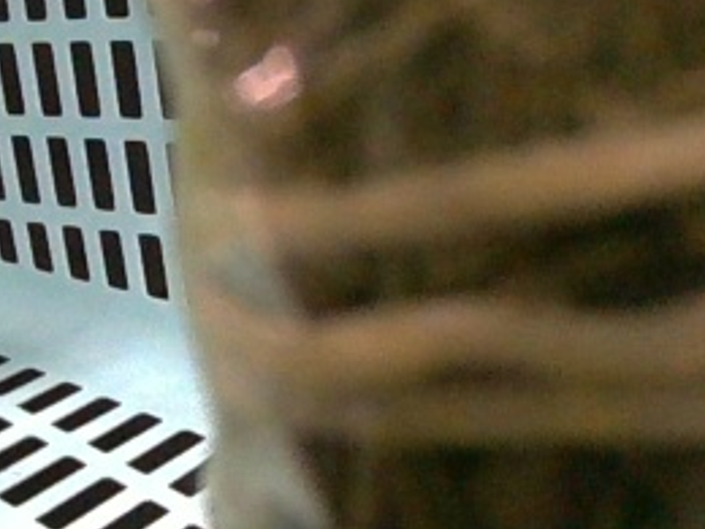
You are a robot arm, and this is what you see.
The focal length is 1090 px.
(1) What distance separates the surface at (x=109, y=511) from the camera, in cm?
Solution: The depth is 25.8 cm.
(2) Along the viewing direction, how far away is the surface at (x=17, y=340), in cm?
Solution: 32.6 cm or so.
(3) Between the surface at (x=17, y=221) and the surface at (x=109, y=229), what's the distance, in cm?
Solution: I get 3.8 cm.
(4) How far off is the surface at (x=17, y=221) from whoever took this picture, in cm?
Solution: Approximately 34.1 cm.
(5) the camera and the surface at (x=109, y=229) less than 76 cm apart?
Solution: yes
